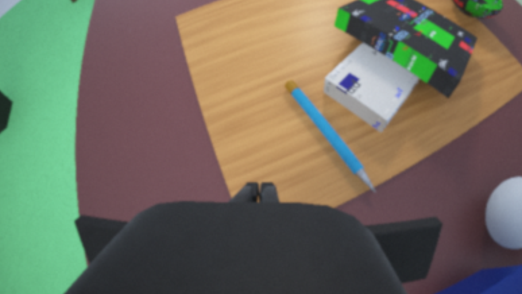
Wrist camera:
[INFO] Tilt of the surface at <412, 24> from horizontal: 11°
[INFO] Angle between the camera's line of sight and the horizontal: 64°
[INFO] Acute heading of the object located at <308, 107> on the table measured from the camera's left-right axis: 60°
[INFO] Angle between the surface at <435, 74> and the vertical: 11°
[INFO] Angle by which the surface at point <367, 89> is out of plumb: 90°
